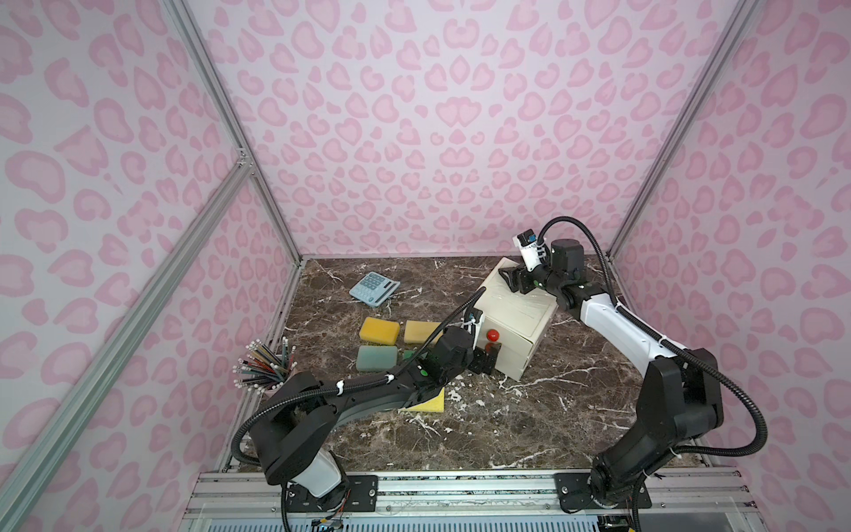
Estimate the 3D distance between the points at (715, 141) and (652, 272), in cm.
40.4
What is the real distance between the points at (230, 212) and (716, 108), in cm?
128.3
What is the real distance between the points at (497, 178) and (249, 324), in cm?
87.9
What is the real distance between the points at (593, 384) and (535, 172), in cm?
64.4
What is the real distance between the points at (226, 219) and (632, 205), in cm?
123.7
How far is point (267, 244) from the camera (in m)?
1.10
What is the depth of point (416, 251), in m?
1.27
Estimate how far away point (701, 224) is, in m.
0.88
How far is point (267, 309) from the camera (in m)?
1.09
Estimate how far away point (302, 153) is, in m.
0.97
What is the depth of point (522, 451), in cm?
81.0
